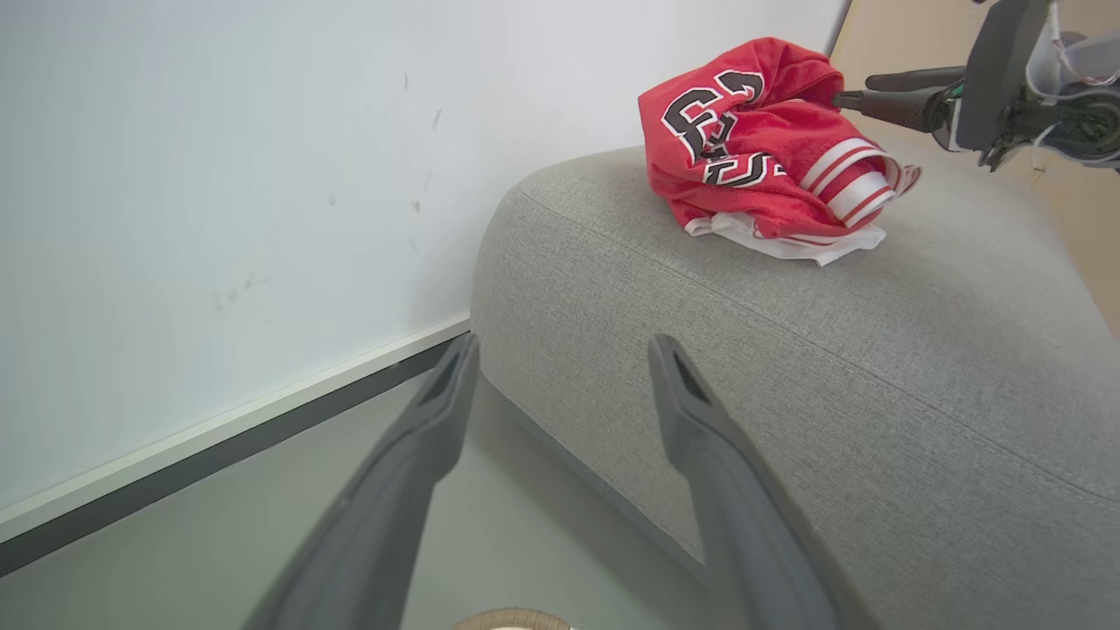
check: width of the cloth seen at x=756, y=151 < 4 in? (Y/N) N
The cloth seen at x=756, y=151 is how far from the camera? Roughly 0.284 m from the viewpoint.
